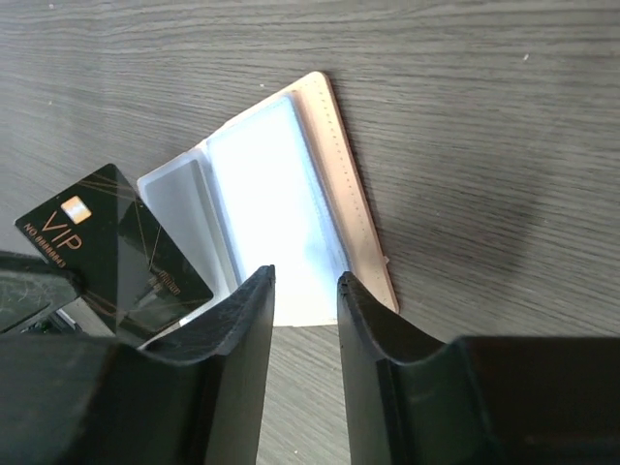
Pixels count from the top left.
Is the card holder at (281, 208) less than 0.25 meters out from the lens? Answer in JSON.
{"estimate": true}
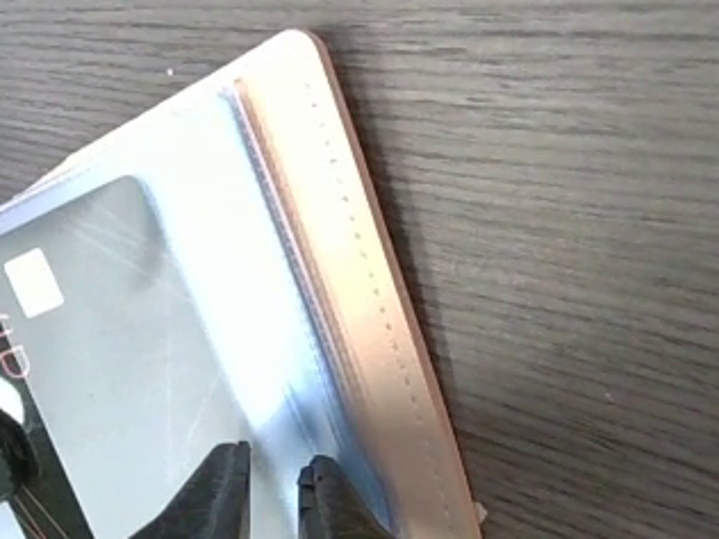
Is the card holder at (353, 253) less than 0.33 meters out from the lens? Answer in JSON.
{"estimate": true}
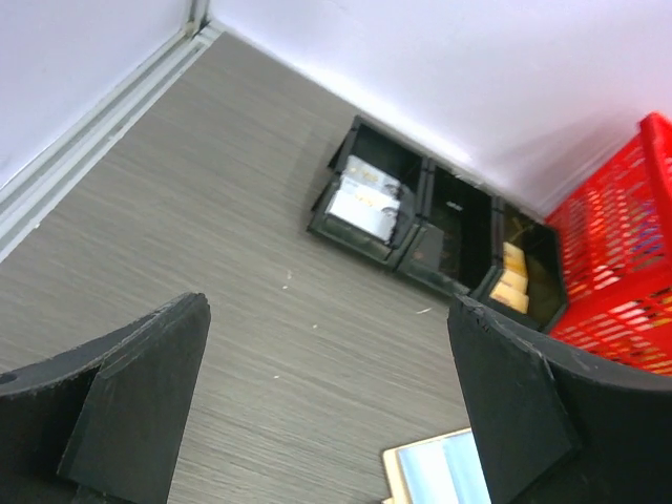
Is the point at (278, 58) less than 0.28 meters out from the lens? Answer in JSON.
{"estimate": false}
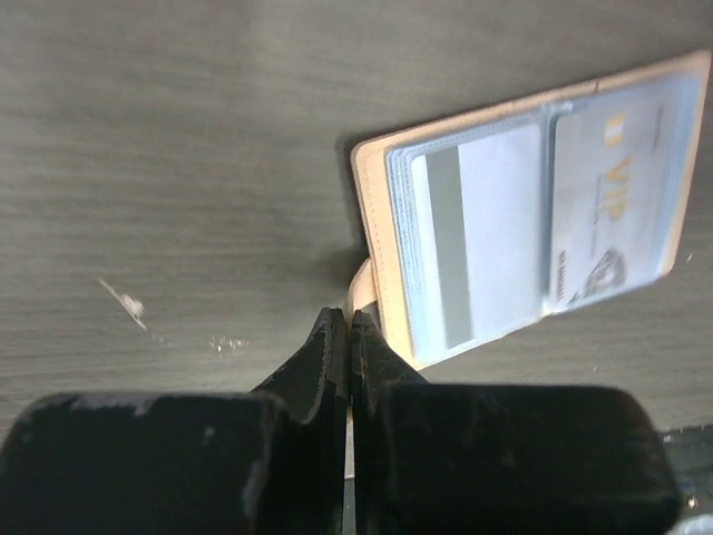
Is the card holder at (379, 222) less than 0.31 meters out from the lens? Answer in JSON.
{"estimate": true}
